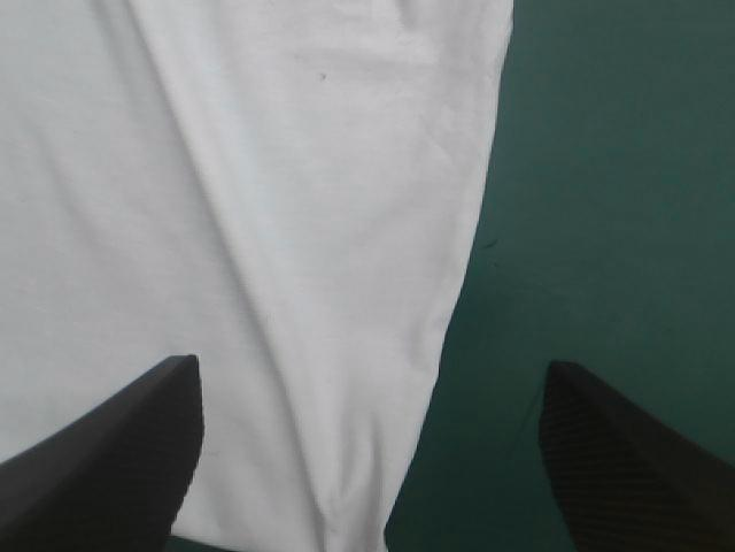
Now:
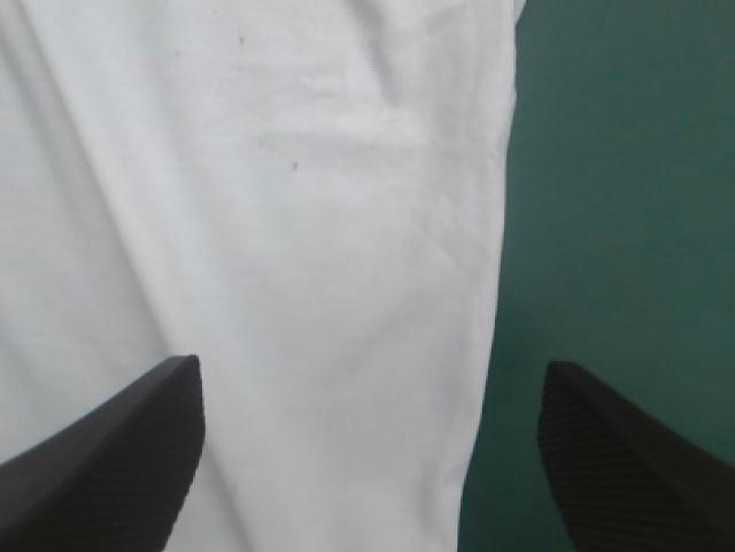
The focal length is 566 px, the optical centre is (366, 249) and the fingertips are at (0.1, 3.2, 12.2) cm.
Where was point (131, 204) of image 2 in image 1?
[187, 101]
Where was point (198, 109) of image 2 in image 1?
[244, 24]
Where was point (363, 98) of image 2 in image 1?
[384, 22]
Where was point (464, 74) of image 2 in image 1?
[470, 6]
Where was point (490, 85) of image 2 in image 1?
[491, 16]
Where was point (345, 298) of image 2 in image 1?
[359, 186]
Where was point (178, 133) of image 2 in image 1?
[227, 44]
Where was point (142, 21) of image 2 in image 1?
out of view
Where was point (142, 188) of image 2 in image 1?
[197, 88]
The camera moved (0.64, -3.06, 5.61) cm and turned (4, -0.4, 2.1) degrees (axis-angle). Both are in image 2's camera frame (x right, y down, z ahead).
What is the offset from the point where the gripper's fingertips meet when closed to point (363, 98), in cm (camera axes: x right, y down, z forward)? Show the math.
Match in image 1: (384, 22)
Lens distortion: small, but the parallax is too slight for a reliable depth
Depth by eye ≈ 21.6 cm
Right of the camera = (x − centre x) × depth ÷ focal length = (363 − 366) × 21.6 ÷ 566 = -0.1 cm
Down from the camera = (y − centre y) × depth ÷ focal length = (98 − 249) × 21.6 ÷ 566 = -5.8 cm
Offset = (right, down, depth) − fingertips = (-0.1, -5.8, 21.6) − (0.1, 3.2, 12.2) = (-0.2, -9.0, 9.4) cm
If I closed now, would that point be between the fingertips? no
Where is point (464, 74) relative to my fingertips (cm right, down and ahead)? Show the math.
Match in image 1: (470, 6)
Lens distortion: small, but the parallax is too slight for a reliable depth
Depth by eye ≈ 21.3 cm
Right of the camera = (x − centre x) × depth ÷ focal length = (464 − 366) × 21.3 ÷ 566 = 3.7 cm
Down from the camera = (y − centre y) × depth ÷ focal length = (74 − 249) × 21.3 ÷ 566 = -6.6 cm
Offset = (right, down, depth) − fingertips = (3.7, -6.6, 21.3) − (0.1, 3.2, 12.2) = (3.6, -9.8, 9.1) cm
If I closed now, would that point be between the fingertips? no
